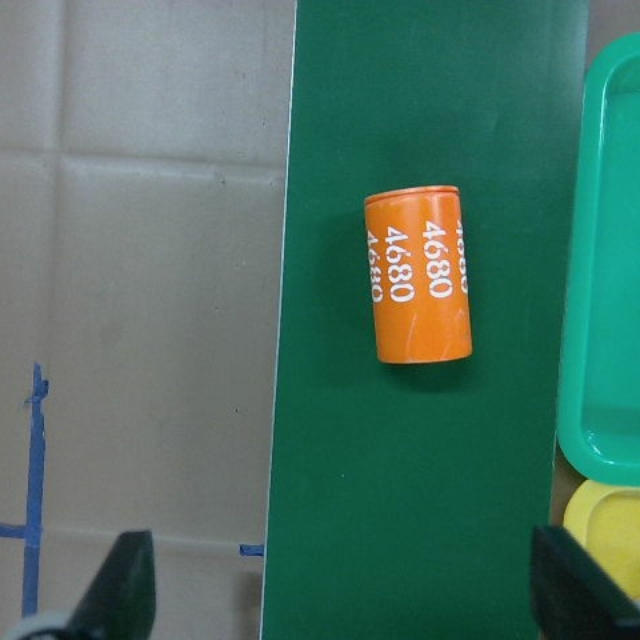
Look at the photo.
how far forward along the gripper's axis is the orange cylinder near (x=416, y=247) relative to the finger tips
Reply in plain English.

The gripper's remaining advance to be level with the orange cylinder near (x=416, y=247) is 13.5 cm.

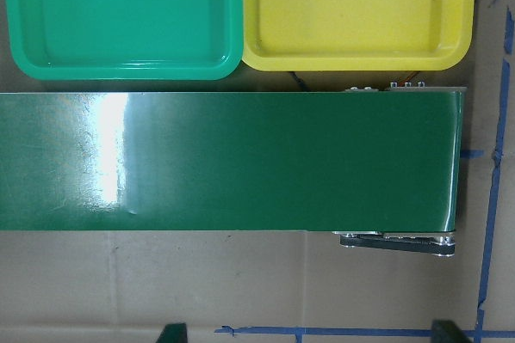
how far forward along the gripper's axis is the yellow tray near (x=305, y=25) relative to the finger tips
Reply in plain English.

The gripper's remaining advance to be level with the yellow tray near (x=305, y=25) is 32.4 cm.

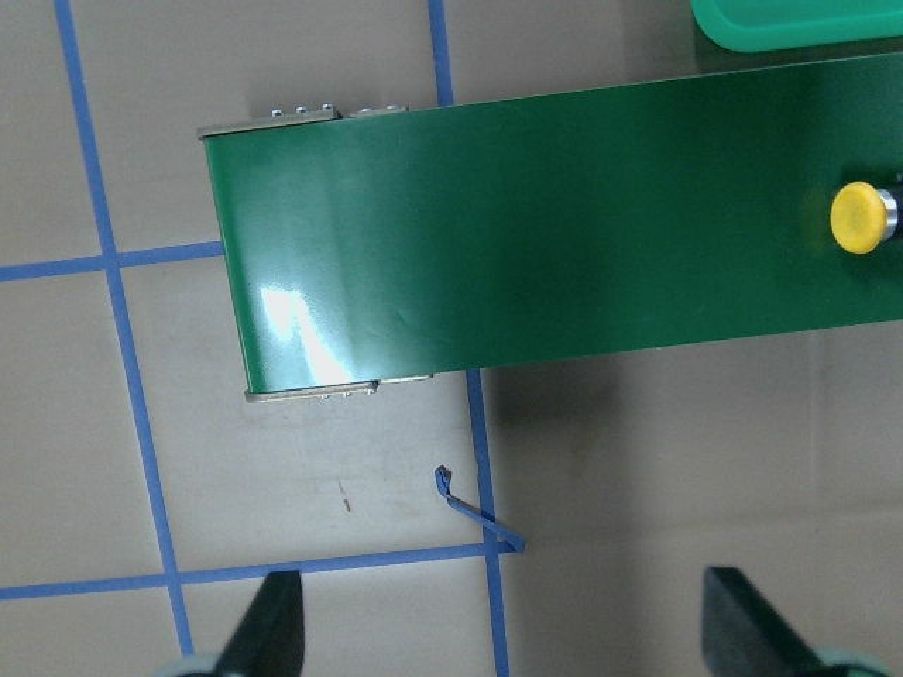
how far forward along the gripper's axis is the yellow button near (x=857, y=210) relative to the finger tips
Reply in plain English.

The gripper's remaining advance to be level with the yellow button near (x=857, y=210) is 20.3 cm.

